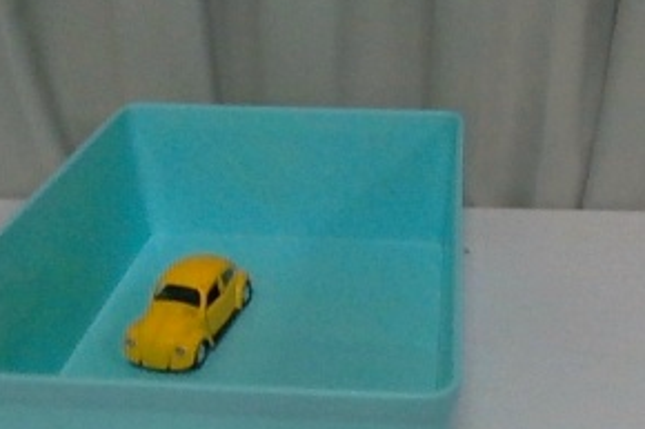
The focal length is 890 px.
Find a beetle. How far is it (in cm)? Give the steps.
Position in the image: (190, 312)
Endpoints: (145, 368), (227, 257)
Apparent span = sqrt((227 - 145)^2 + (368 - 257)^2) = 138 px
Physical span ≈ 8.4 cm
Distance from the camera = focal length * physical span / apparent span = 890 * 8.4 / 138 = 54.2 cm
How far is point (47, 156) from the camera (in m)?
0.665
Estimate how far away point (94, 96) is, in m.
0.647
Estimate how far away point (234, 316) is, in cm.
57.2
